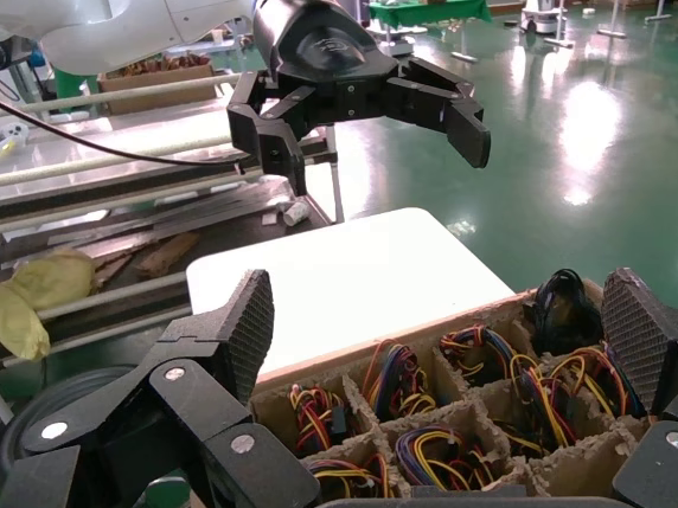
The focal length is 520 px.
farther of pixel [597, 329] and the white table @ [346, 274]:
the white table @ [346, 274]
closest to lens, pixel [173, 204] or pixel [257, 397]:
pixel [257, 397]
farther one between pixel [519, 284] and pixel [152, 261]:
pixel [519, 284]
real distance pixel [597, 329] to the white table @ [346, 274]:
0.59 m
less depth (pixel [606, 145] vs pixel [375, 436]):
pixel [375, 436]
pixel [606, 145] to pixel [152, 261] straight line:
2.72 m
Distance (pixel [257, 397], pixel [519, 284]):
1.79 m
